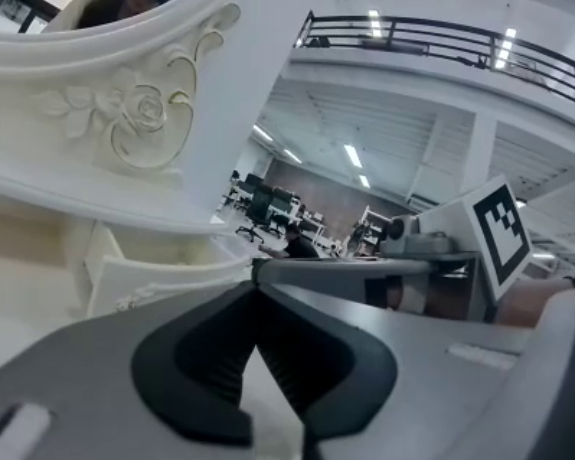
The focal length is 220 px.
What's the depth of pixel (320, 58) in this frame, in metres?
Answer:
2.228 m.
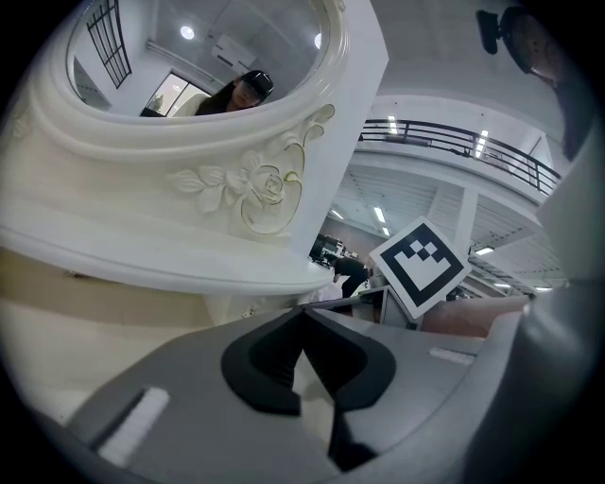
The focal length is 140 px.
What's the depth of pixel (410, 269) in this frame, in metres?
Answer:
0.095 m.
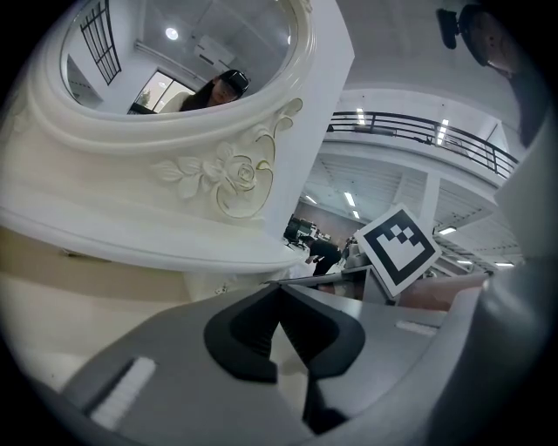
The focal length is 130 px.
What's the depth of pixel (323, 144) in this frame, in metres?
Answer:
2.508 m.
